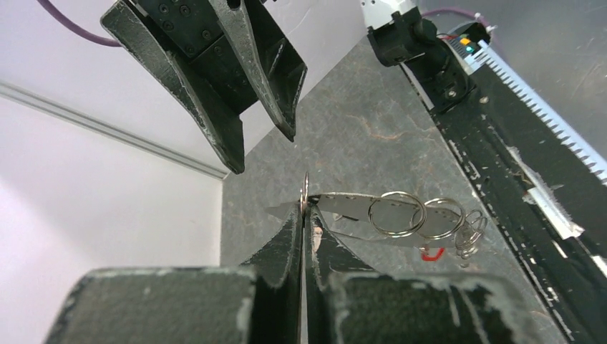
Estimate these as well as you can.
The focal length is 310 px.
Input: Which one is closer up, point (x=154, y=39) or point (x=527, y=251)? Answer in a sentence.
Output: The nearer one is point (x=154, y=39).
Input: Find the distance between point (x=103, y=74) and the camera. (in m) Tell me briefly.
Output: Depth: 0.796 m.
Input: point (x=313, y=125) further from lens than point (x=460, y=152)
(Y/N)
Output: Y
